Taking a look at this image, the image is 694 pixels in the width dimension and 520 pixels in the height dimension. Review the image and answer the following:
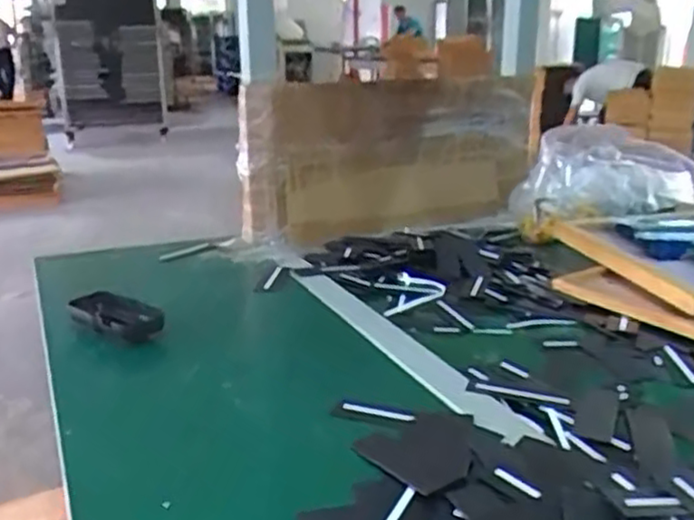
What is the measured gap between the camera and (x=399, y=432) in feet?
1.90

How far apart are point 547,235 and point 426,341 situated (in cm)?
43.3

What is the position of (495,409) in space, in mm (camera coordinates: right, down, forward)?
(126, 126, 610)

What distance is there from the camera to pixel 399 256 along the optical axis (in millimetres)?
1024

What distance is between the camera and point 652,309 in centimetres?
79.5

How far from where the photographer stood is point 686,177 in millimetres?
1318

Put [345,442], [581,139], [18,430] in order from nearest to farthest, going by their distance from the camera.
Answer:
[345,442]
[581,139]
[18,430]

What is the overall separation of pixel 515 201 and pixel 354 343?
21.38 inches

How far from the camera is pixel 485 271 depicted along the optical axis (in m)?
0.98

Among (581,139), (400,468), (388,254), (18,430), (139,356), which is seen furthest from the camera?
(18,430)

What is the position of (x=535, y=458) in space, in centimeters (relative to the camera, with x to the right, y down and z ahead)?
(14.0, 14.7, 53.1)

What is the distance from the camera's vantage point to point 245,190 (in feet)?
3.67

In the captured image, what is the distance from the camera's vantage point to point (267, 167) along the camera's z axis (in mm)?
1088

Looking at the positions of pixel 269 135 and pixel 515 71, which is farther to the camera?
pixel 515 71

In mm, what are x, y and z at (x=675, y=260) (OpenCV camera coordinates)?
(426, 1, 932)

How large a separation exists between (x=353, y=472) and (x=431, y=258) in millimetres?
528

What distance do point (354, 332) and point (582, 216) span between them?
0.51 meters

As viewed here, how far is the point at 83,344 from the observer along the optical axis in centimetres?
72.4

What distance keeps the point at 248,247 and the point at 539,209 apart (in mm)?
491

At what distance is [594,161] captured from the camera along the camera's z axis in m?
1.37

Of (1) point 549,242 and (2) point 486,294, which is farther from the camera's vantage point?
(1) point 549,242

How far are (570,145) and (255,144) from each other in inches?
25.78

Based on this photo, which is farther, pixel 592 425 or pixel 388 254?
pixel 388 254
